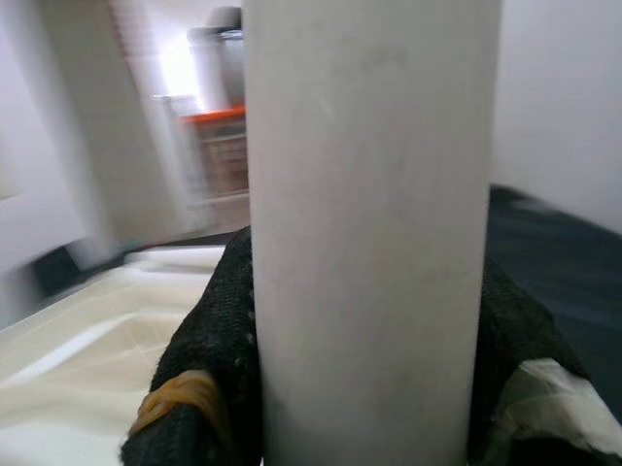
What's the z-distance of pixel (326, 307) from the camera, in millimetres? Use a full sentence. Pixel (326, 307) sits 52 millimetres from the camera.
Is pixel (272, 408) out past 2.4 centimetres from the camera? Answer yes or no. yes
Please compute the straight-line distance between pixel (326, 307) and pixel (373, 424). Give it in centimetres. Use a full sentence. The distance from pixel (326, 307) to pixel (373, 424) is 1.8 centimetres.
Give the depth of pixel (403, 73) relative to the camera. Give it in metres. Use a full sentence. Along the camera's viewing axis, pixel (403, 73) is 0.052 metres out.
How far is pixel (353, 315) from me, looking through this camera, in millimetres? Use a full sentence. In this image, the depth of pixel (353, 315) is roughly 51 millimetres.
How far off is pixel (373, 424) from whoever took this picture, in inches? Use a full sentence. Measured from the camera, pixel (373, 424) is 2.1 inches away.
